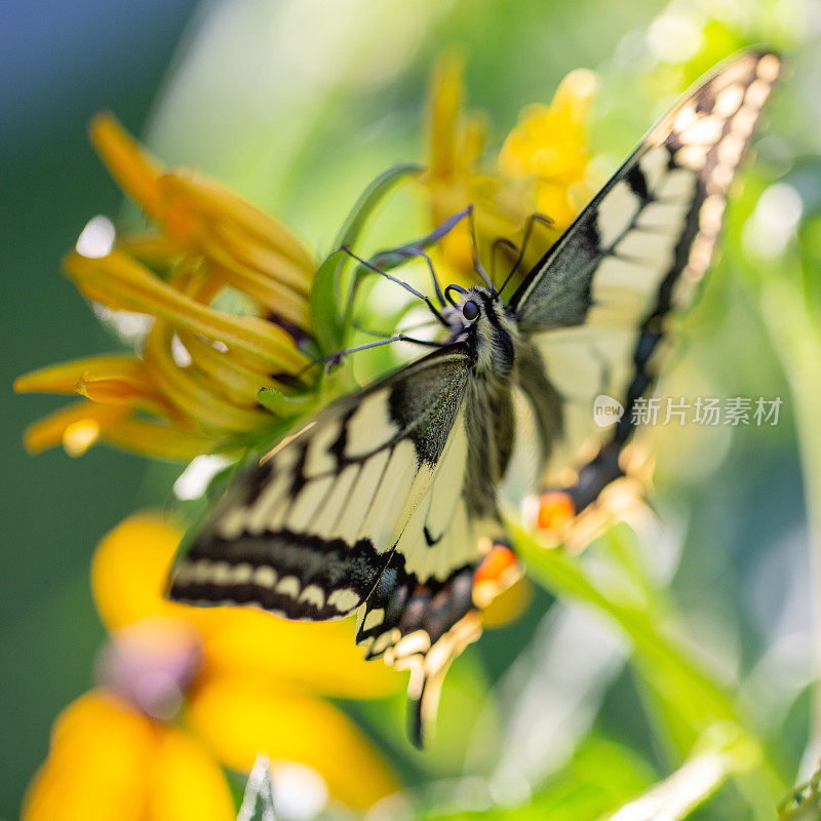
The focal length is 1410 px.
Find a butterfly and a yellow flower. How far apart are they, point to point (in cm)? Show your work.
Butterfly: at (482, 415), depth ≈ 14.2 cm
Yellow flower: at (201, 701), depth ≈ 17.4 cm
Gap in the image plane ≈ 4.8 cm
Depth gap = 17.4 − 14.2 = 3.2 cm
Distance = √(gap in the image plane² + depth gap²) = √(4.8² + 3.2²) = 5.8 cm
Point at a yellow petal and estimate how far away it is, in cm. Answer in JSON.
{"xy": [179, 308], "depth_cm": 12.8}
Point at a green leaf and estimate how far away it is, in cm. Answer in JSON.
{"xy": [657, 662], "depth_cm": 13.7}
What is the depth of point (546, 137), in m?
0.147
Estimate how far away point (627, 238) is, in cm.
14.1
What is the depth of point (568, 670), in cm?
17.0
